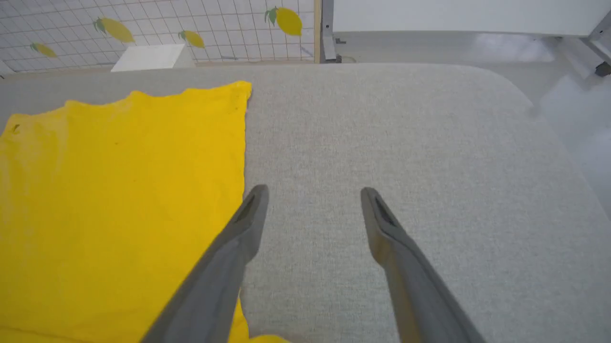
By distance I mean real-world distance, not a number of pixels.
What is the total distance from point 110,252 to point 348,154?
25.4cm

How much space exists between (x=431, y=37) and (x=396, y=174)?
0.966 metres

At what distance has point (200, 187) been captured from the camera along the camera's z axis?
0.795 feet

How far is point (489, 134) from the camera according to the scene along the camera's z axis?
29.9 cm

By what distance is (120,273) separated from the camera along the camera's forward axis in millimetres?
198

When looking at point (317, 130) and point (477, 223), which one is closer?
point (477, 223)

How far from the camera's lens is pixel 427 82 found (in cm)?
35.7

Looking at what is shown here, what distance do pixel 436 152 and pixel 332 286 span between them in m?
0.196

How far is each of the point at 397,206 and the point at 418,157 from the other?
7.3cm

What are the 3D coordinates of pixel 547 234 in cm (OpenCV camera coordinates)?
(24.4, 6.5, 22.5)

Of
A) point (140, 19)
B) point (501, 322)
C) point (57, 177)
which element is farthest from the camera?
point (140, 19)

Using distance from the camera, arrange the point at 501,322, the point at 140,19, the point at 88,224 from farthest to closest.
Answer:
the point at 140,19
the point at 88,224
the point at 501,322

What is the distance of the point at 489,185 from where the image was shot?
0.839 ft

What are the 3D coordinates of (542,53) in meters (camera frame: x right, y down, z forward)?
(1.052, -0.515, 0.983)

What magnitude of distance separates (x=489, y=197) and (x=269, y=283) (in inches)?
9.57

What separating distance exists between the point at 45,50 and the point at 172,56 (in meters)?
0.503

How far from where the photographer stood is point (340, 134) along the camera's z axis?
29.1 centimetres

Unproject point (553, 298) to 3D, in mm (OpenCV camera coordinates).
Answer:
(221, 115, 195)

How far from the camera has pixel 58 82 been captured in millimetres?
380

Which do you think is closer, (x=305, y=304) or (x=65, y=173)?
(x=305, y=304)

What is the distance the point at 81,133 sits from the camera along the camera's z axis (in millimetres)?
298

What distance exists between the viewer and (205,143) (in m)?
0.276

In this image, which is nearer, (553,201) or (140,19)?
(553,201)
